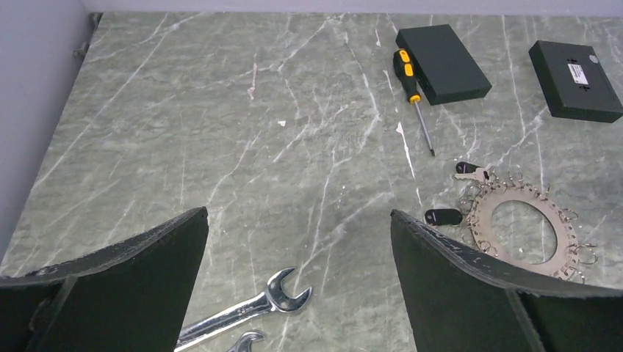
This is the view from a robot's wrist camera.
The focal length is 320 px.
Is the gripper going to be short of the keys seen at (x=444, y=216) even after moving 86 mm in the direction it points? Yes.
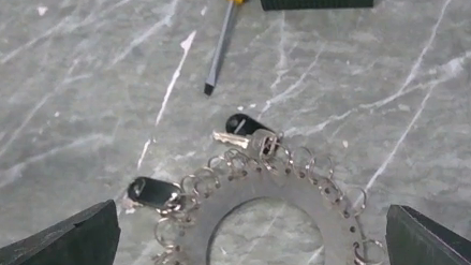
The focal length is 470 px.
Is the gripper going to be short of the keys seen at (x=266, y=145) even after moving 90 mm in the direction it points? Yes.
